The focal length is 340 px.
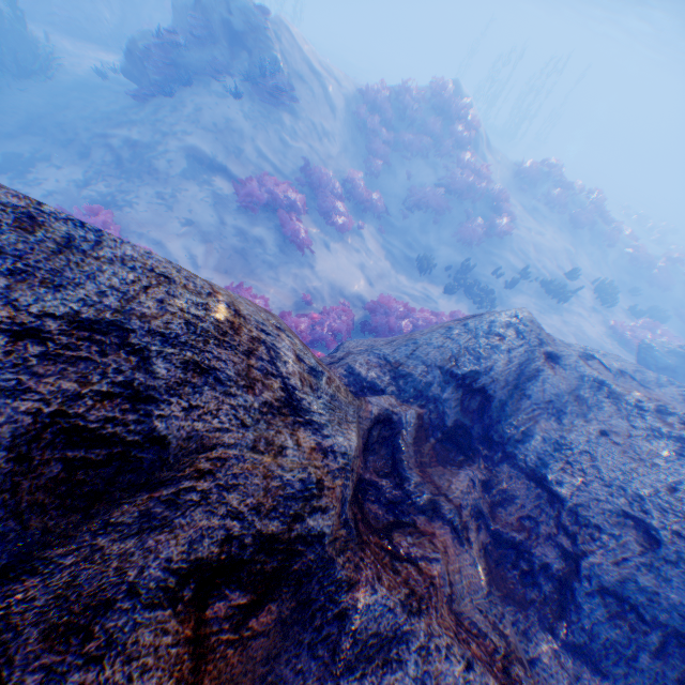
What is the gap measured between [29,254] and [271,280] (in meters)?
8.91

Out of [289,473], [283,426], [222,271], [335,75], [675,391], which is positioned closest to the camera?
[289,473]

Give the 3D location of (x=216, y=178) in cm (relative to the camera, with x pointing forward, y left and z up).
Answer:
(1127, 414, 540)

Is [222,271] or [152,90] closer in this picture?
[222,271]

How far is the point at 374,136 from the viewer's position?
51.6 feet

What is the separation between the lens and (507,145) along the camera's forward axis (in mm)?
38125

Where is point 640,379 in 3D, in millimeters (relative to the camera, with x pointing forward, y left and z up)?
(7164, -6235, -772)

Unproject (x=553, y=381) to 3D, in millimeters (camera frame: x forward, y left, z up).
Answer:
(5602, -3457, -639)

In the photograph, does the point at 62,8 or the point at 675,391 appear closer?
the point at 675,391

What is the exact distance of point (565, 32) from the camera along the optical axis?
64312 millimetres

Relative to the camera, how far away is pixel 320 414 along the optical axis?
103 inches

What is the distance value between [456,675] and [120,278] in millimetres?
3005

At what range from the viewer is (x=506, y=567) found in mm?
3873

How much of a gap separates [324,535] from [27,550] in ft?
4.72

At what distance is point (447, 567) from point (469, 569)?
60 centimetres

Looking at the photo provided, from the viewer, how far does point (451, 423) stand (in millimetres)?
4793

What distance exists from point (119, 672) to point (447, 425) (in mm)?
4175

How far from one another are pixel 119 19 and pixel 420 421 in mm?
25921

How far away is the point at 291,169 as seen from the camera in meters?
12.9

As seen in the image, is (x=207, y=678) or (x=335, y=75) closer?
(x=207, y=678)

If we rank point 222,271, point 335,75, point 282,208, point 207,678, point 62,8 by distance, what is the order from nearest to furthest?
point 207,678 → point 222,271 → point 282,208 → point 335,75 → point 62,8

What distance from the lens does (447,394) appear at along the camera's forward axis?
4871 millimetres

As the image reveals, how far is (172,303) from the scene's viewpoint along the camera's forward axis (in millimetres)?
1944
